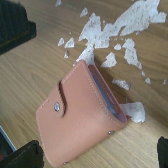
- From this photo, how wide is the card holder seen at [78, 117]? Roughly is fine. Don't use digits.
- seven centimetres
